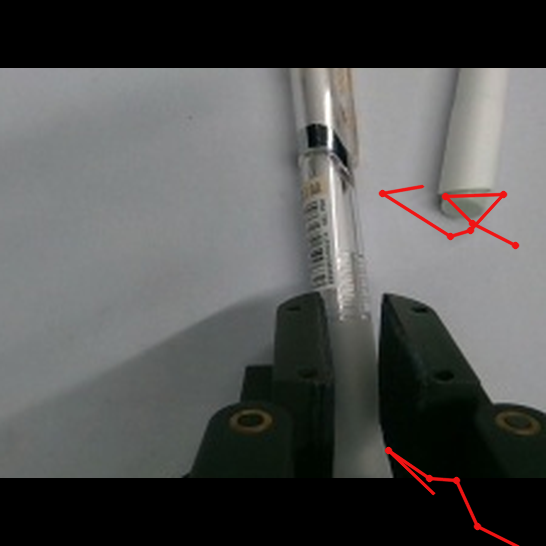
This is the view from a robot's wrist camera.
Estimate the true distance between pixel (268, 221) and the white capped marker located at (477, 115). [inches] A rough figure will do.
roughly 2in
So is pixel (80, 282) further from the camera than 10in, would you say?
no
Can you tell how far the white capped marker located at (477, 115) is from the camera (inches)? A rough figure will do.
roughly 5in
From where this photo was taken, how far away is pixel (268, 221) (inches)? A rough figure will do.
roughly 5in
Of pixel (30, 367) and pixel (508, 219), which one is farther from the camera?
pixel (508, 219)
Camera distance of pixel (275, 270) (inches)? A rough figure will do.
roughly 5in
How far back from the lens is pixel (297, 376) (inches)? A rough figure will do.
roughly 3in
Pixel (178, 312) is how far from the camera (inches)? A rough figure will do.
roughly 4in
